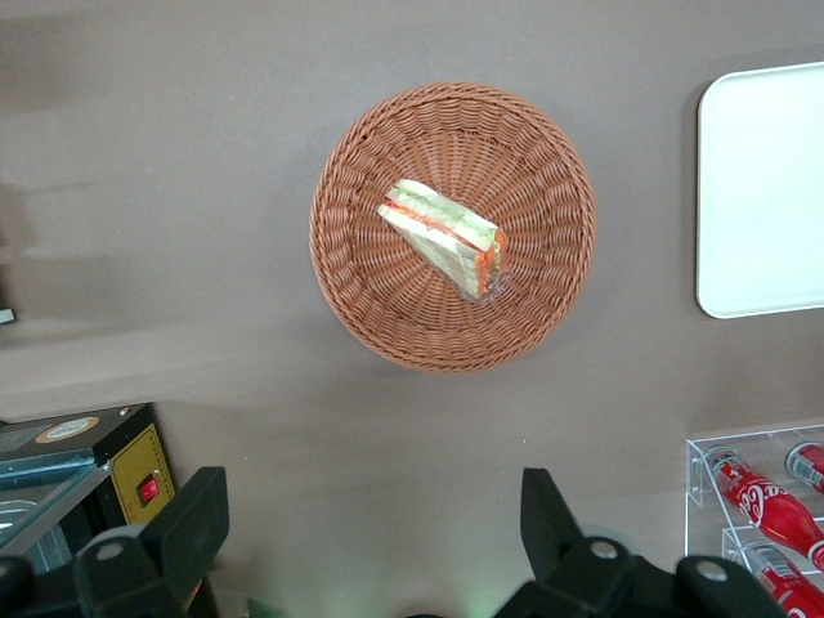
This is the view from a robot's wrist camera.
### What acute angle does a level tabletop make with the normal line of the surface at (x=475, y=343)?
About 35°

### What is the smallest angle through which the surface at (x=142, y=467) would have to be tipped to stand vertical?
About 3°

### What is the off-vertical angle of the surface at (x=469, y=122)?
About 32°

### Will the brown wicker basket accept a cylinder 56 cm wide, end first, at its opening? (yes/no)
No

